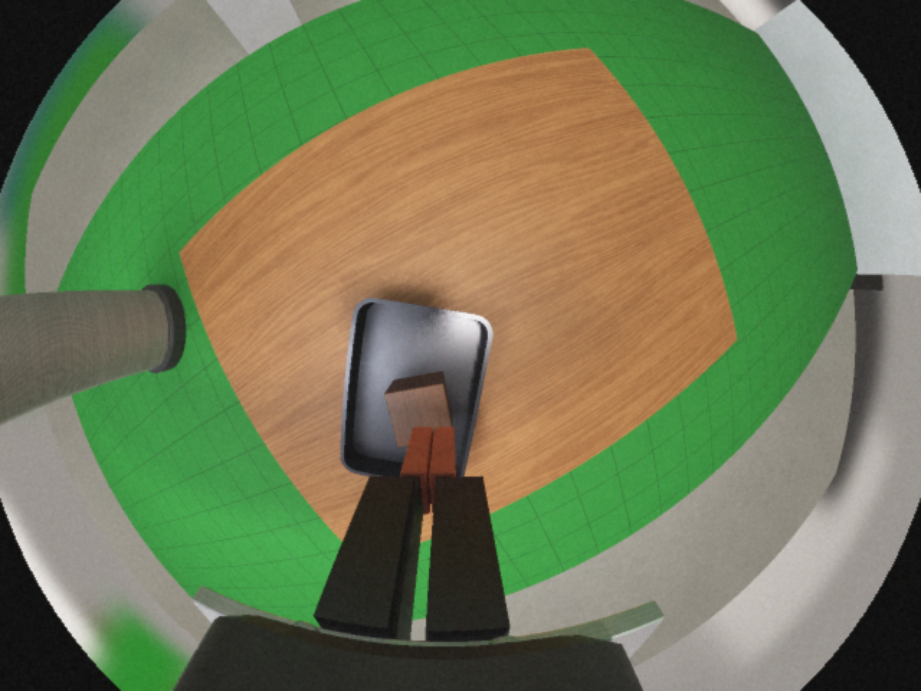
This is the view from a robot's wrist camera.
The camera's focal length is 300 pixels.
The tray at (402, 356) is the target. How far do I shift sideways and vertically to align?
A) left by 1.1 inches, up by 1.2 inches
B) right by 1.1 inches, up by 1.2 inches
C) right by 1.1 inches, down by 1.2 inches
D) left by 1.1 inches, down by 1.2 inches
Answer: A)
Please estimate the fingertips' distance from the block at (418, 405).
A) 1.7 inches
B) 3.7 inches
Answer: A)
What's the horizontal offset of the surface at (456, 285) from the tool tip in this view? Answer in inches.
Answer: right by 0.5 inches
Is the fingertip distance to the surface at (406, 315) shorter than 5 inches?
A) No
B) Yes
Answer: B)
